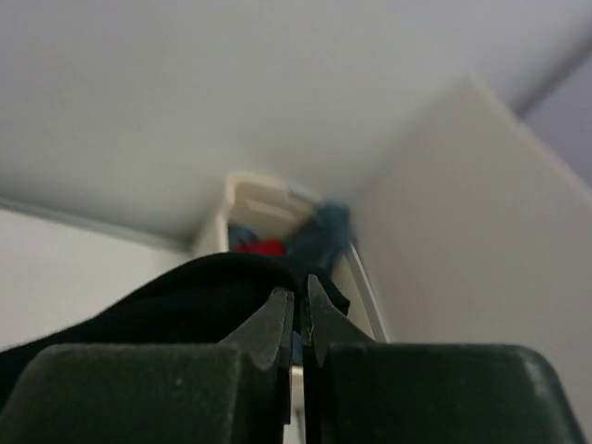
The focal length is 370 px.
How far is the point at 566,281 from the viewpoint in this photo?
1.323 ft

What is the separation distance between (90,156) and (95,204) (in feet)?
0.347

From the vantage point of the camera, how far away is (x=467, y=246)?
1.704 feet

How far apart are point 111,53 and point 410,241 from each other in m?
0.526

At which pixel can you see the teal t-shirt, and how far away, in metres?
[324,227], 0.741 metres

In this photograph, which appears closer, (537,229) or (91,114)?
(537,229)

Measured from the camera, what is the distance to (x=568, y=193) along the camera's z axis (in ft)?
1.386

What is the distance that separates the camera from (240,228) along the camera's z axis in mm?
727

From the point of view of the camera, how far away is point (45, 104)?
0.527 metres

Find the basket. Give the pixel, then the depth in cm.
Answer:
[255, 193], 69.6 cm

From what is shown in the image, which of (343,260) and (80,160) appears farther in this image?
(343,260)

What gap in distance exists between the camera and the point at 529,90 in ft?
2.136

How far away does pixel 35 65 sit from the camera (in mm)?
489

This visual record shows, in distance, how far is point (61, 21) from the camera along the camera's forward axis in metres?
0.457

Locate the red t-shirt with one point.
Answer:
(259,246)

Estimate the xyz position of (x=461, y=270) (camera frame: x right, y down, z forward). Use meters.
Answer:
(0.238, 0.069, 0.520)

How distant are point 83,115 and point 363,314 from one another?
554 mm

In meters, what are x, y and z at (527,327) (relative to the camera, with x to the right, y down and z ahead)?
(0.274, 0.125, 0.426)

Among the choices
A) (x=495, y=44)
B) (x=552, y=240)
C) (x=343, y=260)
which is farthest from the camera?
(x=343, y=260)

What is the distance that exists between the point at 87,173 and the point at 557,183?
693mm
